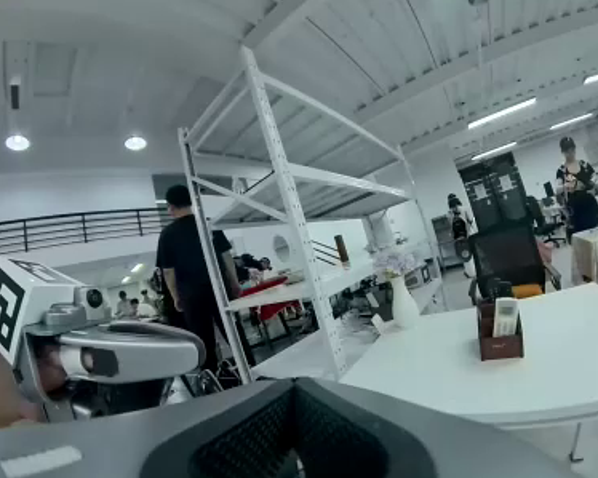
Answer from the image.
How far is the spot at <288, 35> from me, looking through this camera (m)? 1.71
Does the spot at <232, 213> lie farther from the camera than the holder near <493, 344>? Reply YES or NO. YES
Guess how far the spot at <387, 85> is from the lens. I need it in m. 2.68
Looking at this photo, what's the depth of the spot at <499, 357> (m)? 0.43
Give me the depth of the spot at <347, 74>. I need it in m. 2.35
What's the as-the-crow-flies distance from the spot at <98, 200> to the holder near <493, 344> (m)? 6.61
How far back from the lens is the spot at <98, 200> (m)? 4.60
